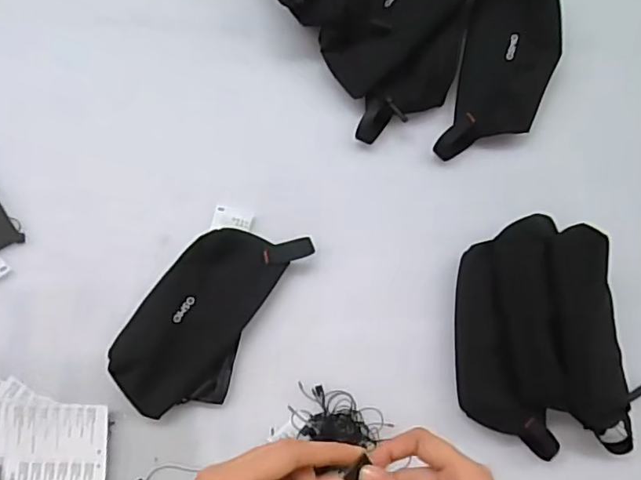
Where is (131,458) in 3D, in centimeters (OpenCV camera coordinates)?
(-17.6, 20.5, 52.1)

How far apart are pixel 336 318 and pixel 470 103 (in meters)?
0.26

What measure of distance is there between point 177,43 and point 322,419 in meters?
0.42

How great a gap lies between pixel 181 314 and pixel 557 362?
34.4 cm

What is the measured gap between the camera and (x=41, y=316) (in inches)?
21.99

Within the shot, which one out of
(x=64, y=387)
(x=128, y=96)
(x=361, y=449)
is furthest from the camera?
(x=128, y=96)

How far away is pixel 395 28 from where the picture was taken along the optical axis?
559 mm

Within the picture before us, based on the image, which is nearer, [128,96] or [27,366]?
[27,366]

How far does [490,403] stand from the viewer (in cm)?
49.8

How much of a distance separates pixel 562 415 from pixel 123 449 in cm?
43.0

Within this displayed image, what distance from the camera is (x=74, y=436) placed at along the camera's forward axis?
52.1cm

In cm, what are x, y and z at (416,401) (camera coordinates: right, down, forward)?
(9.4, 15.8, 52.1)

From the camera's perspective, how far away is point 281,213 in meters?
0.56

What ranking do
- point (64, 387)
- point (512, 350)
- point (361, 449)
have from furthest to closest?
point (64, 387)
point (512, 350)
point (361, 449)

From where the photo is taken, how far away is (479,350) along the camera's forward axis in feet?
1.65

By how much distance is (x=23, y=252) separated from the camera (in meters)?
0.57

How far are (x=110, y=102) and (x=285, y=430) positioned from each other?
0.38 meters

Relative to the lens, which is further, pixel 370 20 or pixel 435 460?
pixel 370 20

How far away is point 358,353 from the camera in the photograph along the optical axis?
1.758ft

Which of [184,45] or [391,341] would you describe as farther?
[184,45]

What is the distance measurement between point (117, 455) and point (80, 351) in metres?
0.10

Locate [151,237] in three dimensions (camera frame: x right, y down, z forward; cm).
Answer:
(-16.7, -0.2, 57.0)

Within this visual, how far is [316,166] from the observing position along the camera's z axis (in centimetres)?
57.3
